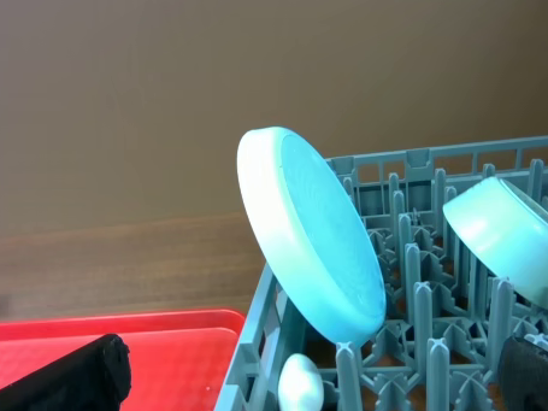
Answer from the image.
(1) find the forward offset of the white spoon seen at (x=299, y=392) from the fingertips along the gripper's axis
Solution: About 109 mm along the axis.
